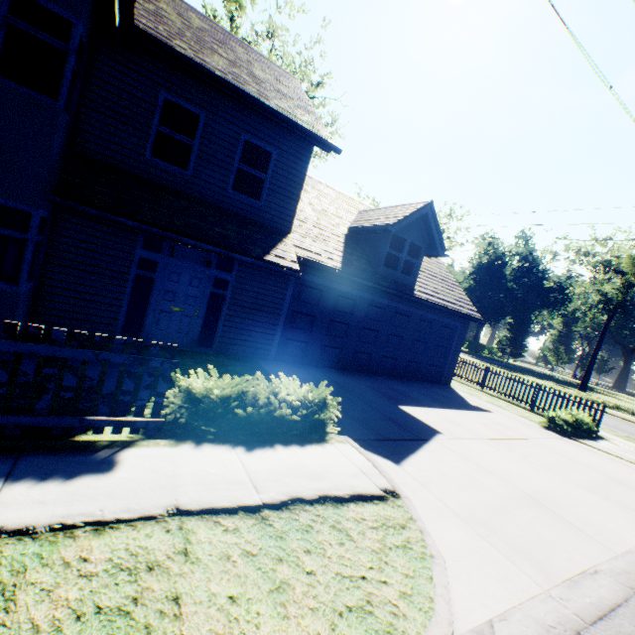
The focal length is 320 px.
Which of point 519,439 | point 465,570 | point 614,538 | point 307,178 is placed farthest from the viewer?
point 307,178

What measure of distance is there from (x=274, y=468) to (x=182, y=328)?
588 centimetres

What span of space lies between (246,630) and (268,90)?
38.3 ft

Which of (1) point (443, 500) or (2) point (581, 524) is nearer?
(1) point (443, 500)

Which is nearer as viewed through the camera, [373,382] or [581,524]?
[581,524]

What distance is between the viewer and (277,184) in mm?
9273

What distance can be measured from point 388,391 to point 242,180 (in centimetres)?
799

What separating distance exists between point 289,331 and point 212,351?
8.17 feet

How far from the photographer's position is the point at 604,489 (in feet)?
22.1

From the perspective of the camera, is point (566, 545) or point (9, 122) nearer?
point (566, 545)

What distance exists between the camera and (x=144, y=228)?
21.7 ft

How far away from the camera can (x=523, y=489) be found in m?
5.63

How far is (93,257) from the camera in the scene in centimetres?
746

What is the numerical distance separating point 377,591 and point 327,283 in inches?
346

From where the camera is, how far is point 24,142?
5707 millimetres

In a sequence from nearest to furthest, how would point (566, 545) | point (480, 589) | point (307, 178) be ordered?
point (480, 589), point (566, 545), point (307, 178)

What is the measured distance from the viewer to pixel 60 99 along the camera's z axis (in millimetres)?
5863

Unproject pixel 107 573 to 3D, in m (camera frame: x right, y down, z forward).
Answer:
(-1.48, 1.81, 2.24)

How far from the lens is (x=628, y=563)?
432 cm

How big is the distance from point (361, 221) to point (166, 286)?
834cm

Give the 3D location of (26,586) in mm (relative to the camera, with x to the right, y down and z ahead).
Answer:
(-1861, 1722, 2029)

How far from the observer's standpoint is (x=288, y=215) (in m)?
9.62

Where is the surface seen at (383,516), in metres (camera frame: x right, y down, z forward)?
(0.78, 2.35, 3.74)
